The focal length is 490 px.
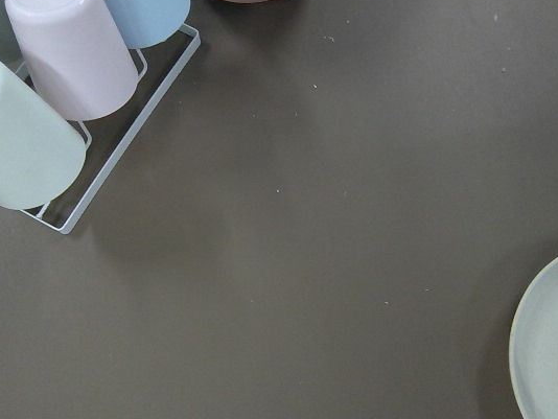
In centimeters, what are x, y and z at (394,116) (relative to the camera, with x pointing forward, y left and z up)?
(45.6, -10.7, 8.6)

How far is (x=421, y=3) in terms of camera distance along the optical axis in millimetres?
493

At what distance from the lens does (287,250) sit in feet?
1.370

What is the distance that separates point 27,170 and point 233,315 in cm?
19.1

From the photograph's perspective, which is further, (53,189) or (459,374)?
(459,374)

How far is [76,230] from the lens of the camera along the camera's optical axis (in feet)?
1.385

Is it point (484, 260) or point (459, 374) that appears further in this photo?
point (484, 260)

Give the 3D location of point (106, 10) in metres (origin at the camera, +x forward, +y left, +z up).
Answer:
(0.324, 0.115, 0.132)

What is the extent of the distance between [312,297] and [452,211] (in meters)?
0.145

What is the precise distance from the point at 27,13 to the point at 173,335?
25.5 centimetres

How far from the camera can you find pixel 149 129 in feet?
1.480

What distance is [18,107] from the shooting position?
0.291 metres

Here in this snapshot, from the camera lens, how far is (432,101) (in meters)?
0.461

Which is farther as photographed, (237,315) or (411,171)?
(411,171)

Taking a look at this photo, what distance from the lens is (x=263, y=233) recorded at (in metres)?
0.422

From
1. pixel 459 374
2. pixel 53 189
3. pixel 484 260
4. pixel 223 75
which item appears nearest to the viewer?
pixel 53 189

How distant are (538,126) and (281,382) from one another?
326 mm

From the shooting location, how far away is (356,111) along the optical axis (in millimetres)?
458

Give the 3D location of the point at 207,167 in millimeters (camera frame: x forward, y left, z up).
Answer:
(440, 65, 38)

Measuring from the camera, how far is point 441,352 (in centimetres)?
39.4

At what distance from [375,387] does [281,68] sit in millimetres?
299

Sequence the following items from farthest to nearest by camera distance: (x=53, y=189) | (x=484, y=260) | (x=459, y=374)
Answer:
(x=484, y=260) → (x=459, y=374) → (x=53, y=189)

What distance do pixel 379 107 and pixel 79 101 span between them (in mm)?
263
